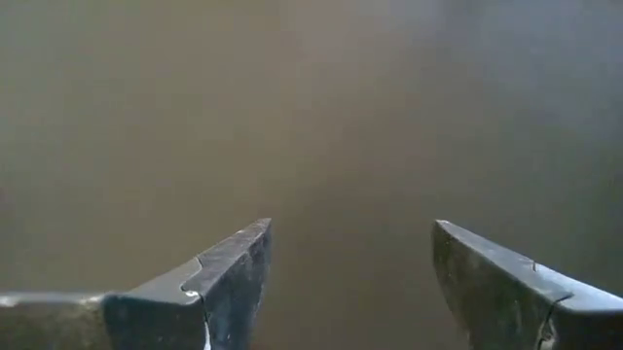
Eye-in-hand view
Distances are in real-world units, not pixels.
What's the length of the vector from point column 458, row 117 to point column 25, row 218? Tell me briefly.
346 mm
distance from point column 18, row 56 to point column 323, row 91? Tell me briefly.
Around 242 mm.
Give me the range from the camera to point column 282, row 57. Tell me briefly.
Close to 245 mm.
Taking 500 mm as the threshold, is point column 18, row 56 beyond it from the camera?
no
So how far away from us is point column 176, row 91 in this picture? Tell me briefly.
It's about 245 mm away.
